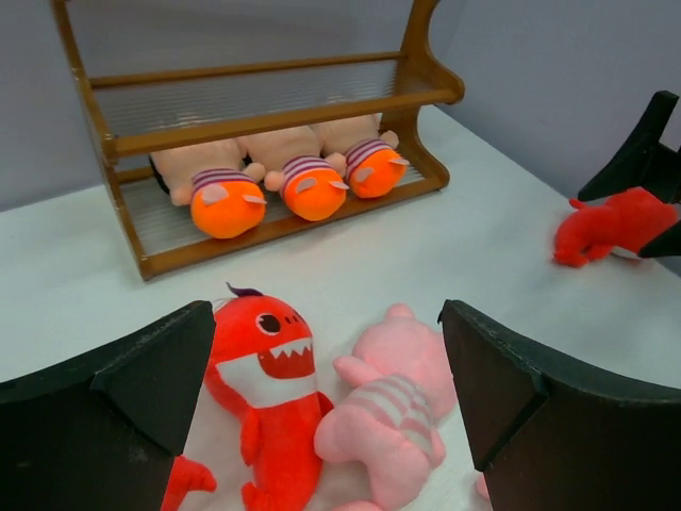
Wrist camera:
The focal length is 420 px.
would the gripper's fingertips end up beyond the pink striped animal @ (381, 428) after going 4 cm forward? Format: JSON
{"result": true}
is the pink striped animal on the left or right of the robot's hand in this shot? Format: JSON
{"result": "right"}
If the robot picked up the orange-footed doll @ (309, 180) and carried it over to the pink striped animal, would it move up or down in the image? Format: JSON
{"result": "down"}
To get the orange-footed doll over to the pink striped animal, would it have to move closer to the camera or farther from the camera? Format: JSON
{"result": "closer"}
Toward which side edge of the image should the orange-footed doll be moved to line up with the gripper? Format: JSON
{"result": "right"}
